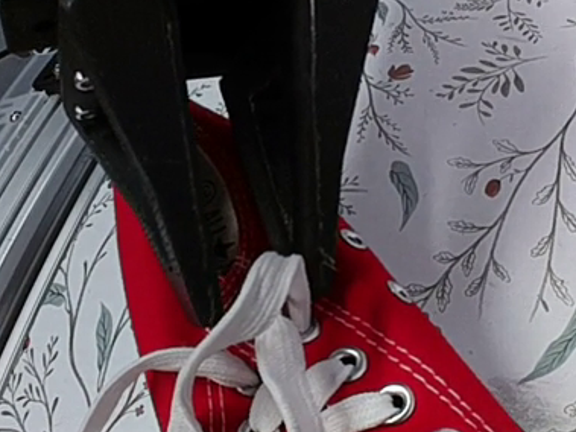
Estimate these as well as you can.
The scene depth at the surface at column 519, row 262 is 0.161 metres.
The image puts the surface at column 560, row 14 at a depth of 0.223 metres.
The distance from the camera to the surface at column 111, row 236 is 0.232 metres.
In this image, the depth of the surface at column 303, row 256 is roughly 0.119 metres.
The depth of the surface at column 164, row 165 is 0.101 metres.
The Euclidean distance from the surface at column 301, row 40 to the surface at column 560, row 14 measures 0.186 metres.
